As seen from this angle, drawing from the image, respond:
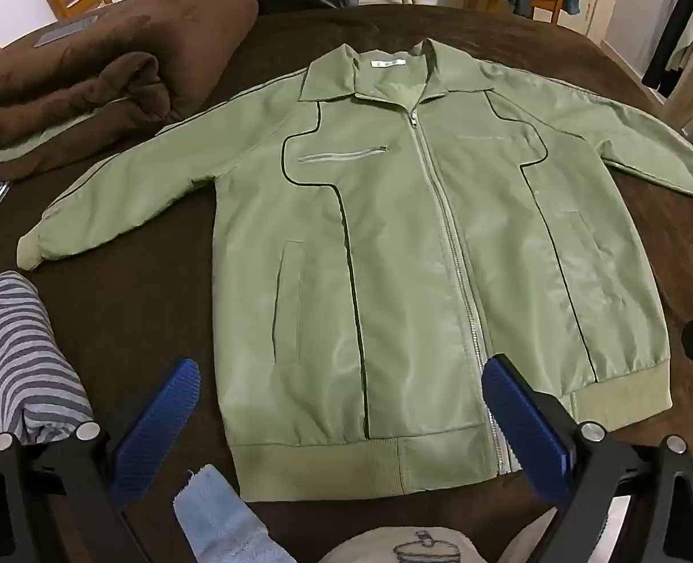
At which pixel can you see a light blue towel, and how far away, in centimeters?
(243, 539), 22.3 centimeters

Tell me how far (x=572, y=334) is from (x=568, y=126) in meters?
0.335

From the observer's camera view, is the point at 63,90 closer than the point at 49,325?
No

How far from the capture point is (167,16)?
37.5 cm

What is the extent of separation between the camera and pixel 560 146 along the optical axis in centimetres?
40.1

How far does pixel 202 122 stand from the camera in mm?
470

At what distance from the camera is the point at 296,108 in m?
0.461

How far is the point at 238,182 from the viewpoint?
0.388 metres

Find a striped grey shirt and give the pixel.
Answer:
(11, 356)

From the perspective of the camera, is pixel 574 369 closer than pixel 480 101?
Yes

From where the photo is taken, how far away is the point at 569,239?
0.341 m

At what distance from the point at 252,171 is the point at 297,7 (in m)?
0.597

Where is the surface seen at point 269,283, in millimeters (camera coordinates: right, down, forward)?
(-75, 3, 339)

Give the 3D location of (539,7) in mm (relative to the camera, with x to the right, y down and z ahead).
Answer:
(858, -1164, 1008)

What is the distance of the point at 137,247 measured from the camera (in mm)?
391

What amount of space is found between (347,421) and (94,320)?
0.319 m

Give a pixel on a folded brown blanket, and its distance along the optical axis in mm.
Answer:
[94, 71], 393 mm

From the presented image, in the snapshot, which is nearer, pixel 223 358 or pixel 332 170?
pixel 223 358

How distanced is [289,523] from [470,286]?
271 millimetres

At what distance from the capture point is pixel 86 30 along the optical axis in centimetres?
37.0
